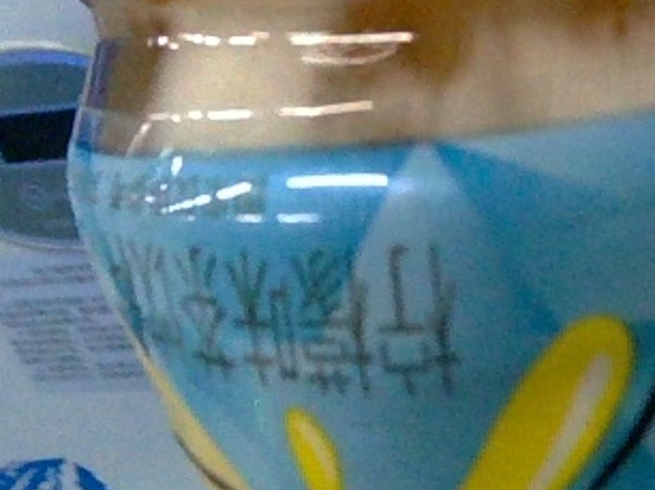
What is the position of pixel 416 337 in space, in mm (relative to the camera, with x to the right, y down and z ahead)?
(6, 6, 56)

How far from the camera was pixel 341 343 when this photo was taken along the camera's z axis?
58 mm

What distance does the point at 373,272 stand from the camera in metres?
0.056

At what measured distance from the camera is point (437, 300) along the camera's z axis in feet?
0.181

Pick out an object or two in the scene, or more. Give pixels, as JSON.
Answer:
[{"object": "drink", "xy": [506, 309]}]

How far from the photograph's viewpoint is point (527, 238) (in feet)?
0.177

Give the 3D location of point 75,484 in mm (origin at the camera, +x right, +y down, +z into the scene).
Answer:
(-108, 104, 395)

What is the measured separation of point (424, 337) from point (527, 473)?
0.012 meters

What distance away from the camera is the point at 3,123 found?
0.914 ft

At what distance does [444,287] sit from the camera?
5.5 cm

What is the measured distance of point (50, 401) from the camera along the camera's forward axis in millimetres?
361

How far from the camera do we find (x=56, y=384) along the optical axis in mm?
354
